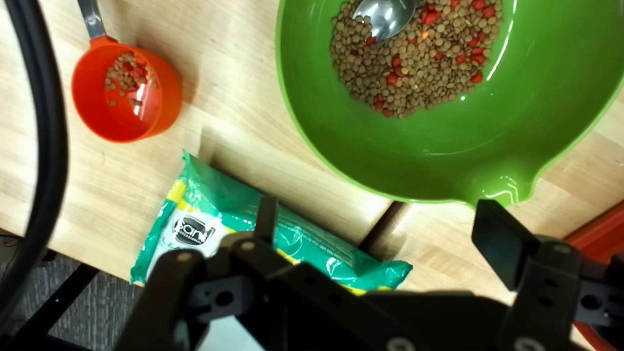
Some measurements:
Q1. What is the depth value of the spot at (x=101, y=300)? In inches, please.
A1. About 74.7 in from the camera.

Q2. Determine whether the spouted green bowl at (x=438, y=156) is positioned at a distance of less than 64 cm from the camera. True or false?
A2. True

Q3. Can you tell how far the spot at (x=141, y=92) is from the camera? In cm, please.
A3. Looks like 29.8 cm.

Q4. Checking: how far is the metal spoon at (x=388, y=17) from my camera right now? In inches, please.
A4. Depth: 9.9 in.

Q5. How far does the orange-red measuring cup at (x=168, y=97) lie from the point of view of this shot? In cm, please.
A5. 27.6 cm, roughly.

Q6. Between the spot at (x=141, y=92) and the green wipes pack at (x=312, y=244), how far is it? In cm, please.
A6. That's roughly 19.2 cm.

